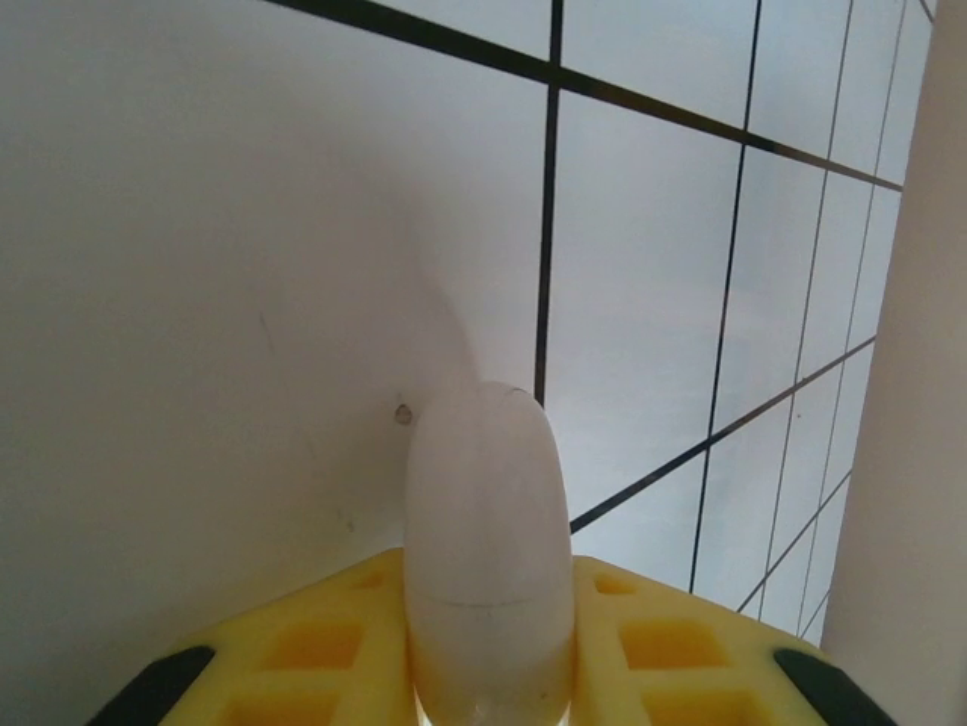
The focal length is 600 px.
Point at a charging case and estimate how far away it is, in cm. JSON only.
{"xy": [487, 513], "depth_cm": 6.8}
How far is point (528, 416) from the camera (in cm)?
7.8
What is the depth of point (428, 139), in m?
0.093
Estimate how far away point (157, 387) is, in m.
0.070
